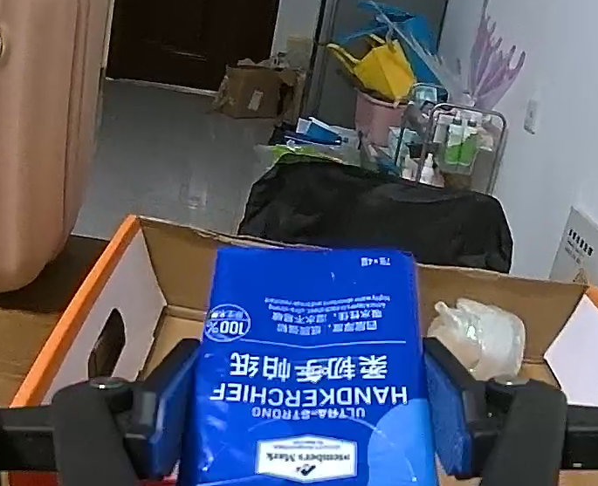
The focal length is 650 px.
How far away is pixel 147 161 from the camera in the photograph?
3.136 metres

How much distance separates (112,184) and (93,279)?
2.582m

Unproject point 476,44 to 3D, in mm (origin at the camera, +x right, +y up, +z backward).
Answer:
(677, 750, -2348)

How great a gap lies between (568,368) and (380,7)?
2.351m

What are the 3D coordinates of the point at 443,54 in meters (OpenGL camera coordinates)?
(0.645, 0.839, -2.791)

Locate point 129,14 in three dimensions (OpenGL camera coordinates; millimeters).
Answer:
(-1254, 1662, -4479)

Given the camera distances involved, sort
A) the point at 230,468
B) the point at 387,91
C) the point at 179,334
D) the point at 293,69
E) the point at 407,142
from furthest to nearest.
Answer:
1. the point at 293,69
2. the point at 387,91
3. the point at 407,142
4. the point at 179,334
5. the point at 230,468

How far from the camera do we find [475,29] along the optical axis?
2.391m

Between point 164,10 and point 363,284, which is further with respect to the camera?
point 164,10

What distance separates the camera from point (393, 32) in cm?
253.9

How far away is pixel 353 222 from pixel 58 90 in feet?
2.928

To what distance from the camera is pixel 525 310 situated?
45.3 cm

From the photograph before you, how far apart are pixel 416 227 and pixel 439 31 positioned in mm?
1951

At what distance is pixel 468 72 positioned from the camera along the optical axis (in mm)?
2429

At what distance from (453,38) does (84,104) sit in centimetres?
250.3

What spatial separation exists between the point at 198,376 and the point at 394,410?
42 millimetres

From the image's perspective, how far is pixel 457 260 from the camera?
47.80 inches

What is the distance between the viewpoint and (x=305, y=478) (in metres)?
0.121

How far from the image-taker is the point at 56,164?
0.407 meters

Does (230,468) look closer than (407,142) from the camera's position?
Yes

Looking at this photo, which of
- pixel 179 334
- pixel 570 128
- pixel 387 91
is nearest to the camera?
pixel 179 334

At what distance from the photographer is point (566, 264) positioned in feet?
4.790
